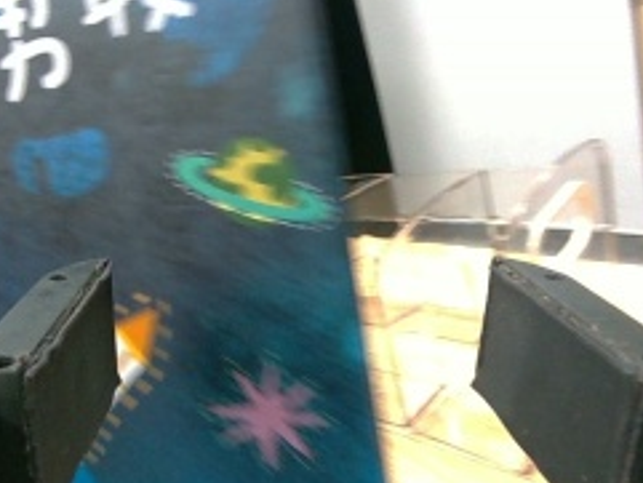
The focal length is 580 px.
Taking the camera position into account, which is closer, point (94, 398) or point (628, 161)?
point (94, 398)

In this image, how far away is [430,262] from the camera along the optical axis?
381 mm

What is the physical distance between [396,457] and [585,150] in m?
0.21

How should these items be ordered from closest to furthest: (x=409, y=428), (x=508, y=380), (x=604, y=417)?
(x=604, y=417) → (x=508, y=380) → (x=409, y=428)

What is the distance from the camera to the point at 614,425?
0.07m

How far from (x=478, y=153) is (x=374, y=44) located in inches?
18.40

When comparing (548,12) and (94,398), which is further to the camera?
(548,12)

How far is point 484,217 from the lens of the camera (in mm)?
414

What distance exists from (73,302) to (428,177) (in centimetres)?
38.7

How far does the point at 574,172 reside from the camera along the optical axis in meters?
0.33

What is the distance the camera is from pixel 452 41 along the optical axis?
66.03 inches

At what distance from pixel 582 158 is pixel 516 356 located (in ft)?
0.89

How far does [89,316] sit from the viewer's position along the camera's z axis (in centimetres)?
8.2

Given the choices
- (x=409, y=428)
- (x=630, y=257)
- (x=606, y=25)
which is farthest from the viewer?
(x=630, y=257)

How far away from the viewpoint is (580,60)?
1471mm

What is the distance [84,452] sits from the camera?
7.9 centimetres

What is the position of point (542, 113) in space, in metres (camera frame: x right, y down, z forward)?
(0.570, -0.334, 1.604)

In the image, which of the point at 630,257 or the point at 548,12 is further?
the point at 630,257

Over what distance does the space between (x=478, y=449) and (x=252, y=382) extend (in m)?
0.27

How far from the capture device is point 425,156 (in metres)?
1.95

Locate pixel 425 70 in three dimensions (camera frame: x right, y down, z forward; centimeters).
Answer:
(30.1, -50.6, 178.4)

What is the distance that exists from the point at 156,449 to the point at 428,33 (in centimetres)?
173.9

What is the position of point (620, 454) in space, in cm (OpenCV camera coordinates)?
(3.5, 2.5, 7.2)
